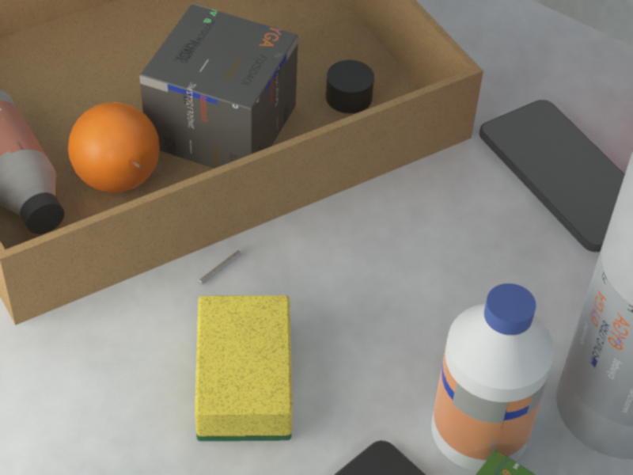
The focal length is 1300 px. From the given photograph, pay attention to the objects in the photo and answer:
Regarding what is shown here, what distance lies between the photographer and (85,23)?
1145mm

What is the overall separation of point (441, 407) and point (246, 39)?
345 millimetres

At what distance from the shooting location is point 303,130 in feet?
3.508

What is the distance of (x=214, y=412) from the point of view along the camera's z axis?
0.852m

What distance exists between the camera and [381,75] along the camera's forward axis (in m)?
1.115

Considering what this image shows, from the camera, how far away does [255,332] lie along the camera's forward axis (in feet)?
2.932

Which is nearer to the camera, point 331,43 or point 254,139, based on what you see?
point 254,139

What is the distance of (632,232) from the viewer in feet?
2.424

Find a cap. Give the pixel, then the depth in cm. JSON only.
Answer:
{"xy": [350, 86], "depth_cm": 106.9}

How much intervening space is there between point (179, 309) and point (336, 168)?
167mm

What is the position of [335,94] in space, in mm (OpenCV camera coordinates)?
(16, -118, 1072)

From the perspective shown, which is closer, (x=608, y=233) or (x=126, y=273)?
(x=608, y=233)

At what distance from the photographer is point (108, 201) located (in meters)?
1.011

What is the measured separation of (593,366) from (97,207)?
15.83 inches

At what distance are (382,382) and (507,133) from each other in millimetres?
267

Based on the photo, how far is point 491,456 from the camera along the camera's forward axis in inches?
32.83

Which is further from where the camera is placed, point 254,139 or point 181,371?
point 254,139

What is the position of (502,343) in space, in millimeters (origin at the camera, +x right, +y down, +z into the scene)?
(113, 65, 789)
